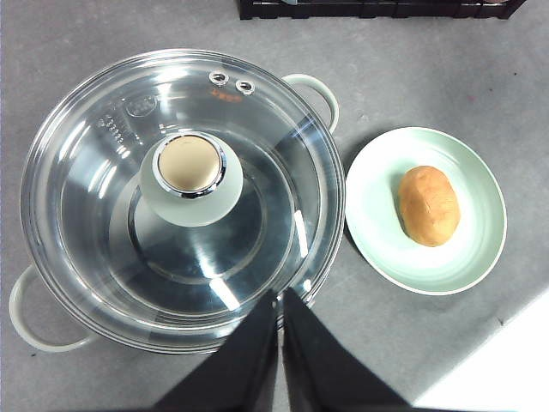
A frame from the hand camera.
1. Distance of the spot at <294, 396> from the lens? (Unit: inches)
3.8
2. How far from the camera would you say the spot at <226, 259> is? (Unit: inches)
15.8
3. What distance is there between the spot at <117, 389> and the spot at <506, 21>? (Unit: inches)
28.1
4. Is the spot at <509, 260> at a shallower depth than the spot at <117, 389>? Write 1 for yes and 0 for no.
0
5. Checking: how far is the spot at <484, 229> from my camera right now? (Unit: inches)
19.1
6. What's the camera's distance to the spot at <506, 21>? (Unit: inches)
23.5
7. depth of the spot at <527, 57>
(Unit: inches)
22.9
